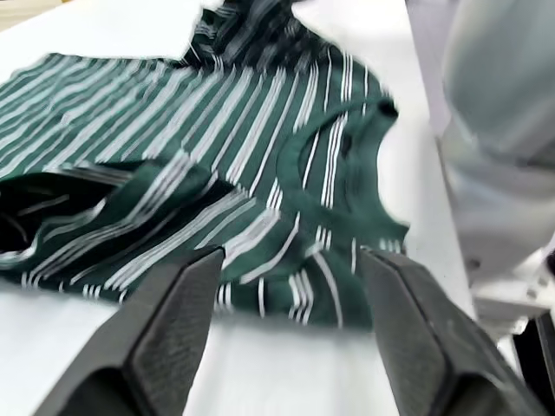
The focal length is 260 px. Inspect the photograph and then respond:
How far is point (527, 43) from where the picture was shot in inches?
4.65

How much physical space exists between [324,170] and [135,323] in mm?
171

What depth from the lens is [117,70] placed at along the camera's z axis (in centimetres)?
33.7

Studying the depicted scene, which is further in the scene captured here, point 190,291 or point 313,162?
point 313,162

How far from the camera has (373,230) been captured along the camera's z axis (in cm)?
16.8

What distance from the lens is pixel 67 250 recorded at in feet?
0.522

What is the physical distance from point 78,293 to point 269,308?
0.118 m

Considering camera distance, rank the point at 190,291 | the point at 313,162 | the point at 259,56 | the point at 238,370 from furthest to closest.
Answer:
the point at 259,56, the point at 313,162, the point at 238,370, the point at 190,291

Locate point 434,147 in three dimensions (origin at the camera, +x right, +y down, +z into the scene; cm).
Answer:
(12.4, -6.5, 21.5)

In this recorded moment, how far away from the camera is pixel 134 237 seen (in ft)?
0.544

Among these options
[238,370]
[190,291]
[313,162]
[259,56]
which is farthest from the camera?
[259,56]

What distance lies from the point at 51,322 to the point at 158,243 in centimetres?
7.2

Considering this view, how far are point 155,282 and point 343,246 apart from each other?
115 millimetres

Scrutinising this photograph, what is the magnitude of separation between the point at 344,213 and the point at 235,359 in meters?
0.109

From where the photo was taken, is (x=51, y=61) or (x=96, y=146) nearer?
(x=96, y=146)

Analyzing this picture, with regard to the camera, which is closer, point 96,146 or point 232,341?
point 232,341

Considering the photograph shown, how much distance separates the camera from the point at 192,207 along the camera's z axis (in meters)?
0.174

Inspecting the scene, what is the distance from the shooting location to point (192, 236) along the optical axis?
16.8cm

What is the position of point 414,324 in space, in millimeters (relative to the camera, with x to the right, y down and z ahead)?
(31, 23, 62)

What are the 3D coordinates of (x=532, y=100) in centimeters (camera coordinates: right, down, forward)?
(12.5, -6.4, 12.9)

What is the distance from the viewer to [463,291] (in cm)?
14.5

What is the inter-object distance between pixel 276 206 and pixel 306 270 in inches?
2.19

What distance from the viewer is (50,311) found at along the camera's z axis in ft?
0.503
